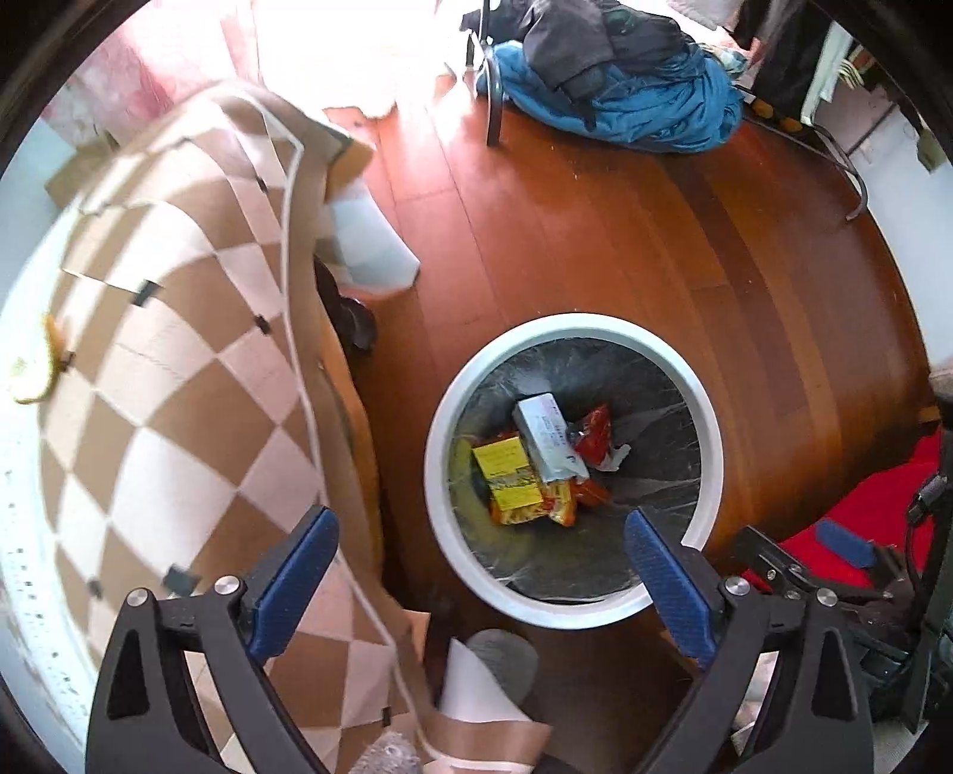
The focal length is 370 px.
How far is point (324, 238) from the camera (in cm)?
37.1
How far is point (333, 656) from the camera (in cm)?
13.3
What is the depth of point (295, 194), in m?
0.24
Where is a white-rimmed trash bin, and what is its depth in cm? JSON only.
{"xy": [544, 573], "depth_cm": 30.5}
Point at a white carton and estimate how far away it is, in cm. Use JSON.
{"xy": [537, 417], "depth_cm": 41.5}
